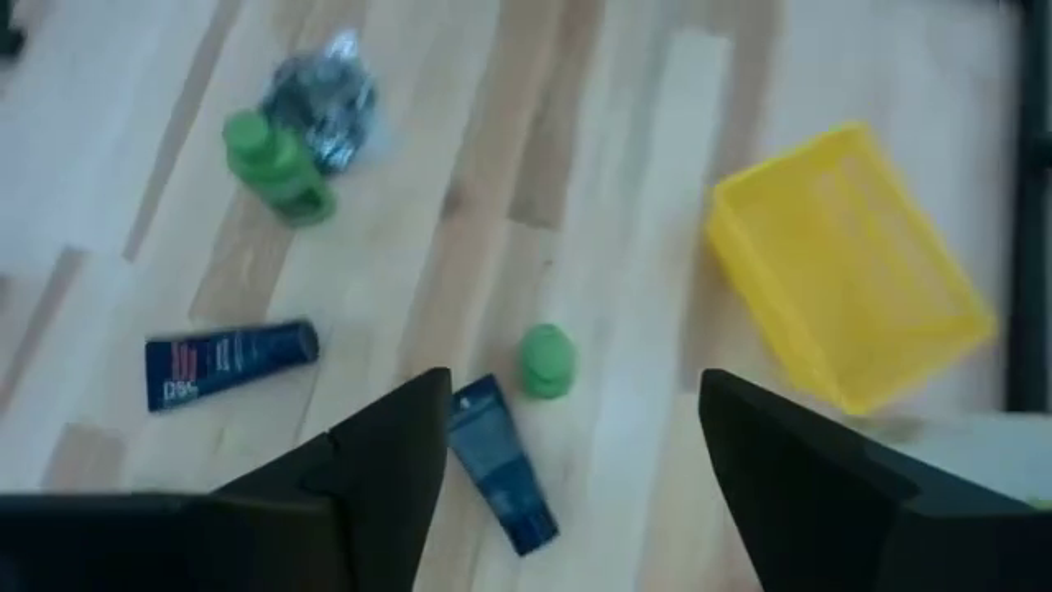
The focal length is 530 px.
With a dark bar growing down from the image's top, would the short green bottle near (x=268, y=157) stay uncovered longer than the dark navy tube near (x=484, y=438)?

no

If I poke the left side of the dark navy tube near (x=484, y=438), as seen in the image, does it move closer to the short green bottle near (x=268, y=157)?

no

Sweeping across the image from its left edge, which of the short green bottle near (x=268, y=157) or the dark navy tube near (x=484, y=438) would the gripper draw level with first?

the short green bottle

